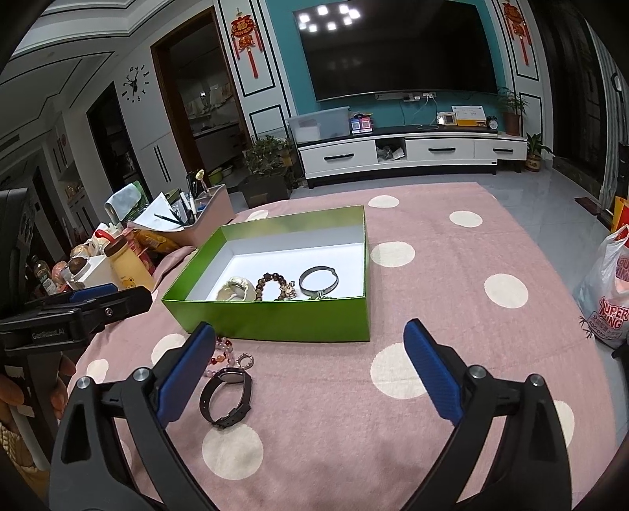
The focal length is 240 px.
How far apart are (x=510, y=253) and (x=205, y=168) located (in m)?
3.289

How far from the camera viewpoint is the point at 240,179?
3.053 metres

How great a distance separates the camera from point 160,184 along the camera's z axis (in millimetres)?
2567

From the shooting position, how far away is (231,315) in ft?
0.882

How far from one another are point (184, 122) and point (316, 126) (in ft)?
5.601

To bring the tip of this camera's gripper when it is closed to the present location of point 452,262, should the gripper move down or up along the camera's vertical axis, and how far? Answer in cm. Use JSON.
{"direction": "up", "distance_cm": 2.5}

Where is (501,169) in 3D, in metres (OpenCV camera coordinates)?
(1.758, -0.792, 1.611)

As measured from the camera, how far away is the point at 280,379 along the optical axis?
0.243m

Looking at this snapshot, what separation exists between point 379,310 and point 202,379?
242 millimetres

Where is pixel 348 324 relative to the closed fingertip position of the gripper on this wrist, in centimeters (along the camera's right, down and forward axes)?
(3.8, 3.5, 11.4)

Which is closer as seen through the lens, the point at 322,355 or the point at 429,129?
the point at 322,355

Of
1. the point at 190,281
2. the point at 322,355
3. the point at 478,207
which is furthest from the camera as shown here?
the point at 478,207

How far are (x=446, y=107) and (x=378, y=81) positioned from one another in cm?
63.3

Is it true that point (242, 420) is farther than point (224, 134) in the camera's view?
No

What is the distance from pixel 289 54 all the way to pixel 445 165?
1.629 meters

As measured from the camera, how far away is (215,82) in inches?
122.87

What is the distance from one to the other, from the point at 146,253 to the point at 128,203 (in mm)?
233

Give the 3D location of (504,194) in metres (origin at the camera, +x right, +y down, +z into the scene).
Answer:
(1.373, -0.430, 1.267)

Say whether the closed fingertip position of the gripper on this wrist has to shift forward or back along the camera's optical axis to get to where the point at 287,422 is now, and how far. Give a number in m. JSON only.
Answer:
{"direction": "forward", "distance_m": 0.069}

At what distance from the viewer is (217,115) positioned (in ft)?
11.479

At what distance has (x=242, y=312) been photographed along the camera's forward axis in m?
0.260

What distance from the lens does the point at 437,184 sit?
0.538m

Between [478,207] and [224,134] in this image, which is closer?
[478,207]

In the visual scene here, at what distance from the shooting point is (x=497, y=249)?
1.033 ft

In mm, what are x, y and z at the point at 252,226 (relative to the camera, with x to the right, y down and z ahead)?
(-106, -53, 431)

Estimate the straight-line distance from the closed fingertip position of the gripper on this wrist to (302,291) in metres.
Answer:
0.219

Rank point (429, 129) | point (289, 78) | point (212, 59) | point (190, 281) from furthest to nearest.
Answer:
point (212, 59)
point (289, 78)
point (429, 129)
point (190, 281)
